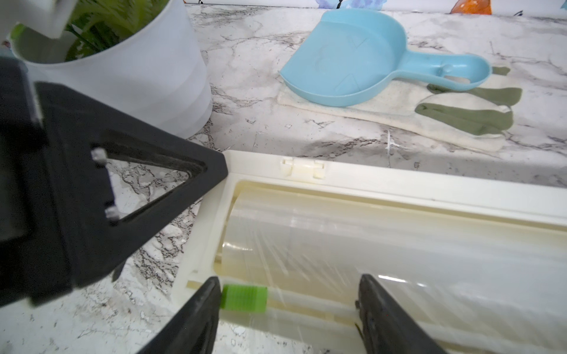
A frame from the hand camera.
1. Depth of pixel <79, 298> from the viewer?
7.1 in
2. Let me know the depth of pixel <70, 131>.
2.7 in
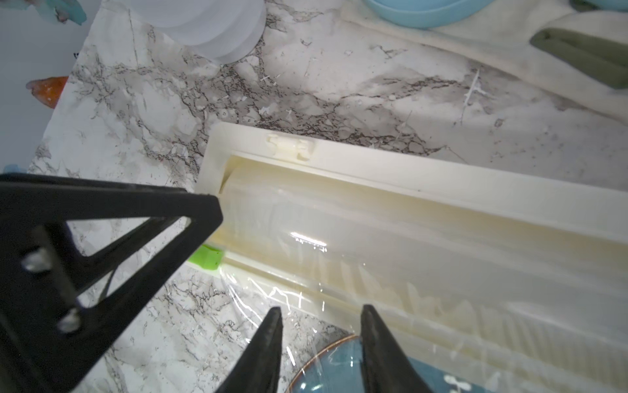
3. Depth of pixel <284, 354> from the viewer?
7.6 in
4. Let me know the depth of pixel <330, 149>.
4.9 in
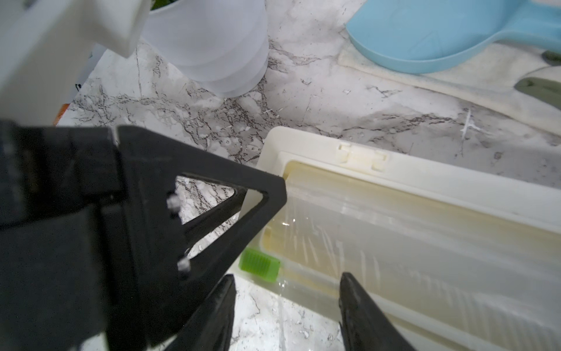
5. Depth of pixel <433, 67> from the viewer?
7.1 in
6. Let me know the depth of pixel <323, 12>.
9.9 in
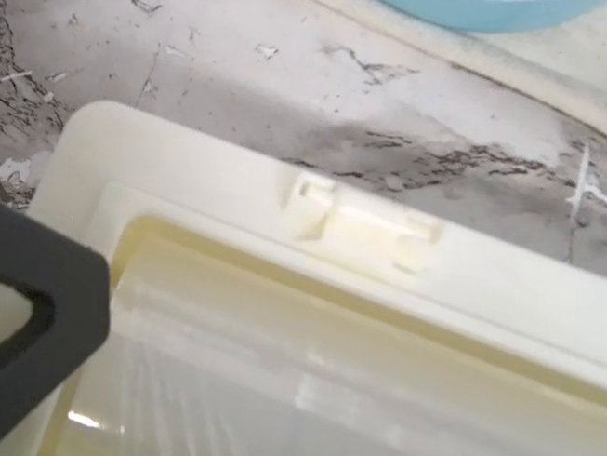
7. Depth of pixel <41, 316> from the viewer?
3.8 in
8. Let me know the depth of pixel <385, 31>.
9.6 in
